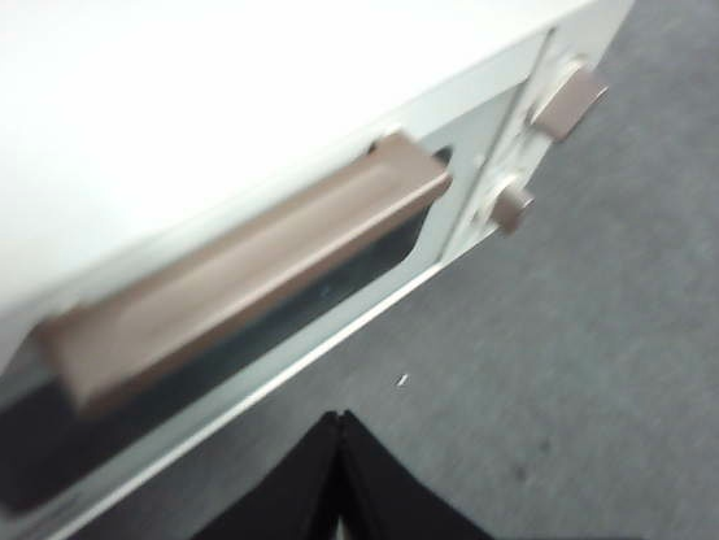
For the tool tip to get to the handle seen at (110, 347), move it 62 mm left, 7 mm up and 40 mm forward.
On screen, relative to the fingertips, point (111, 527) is lower.
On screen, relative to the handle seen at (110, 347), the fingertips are lower.
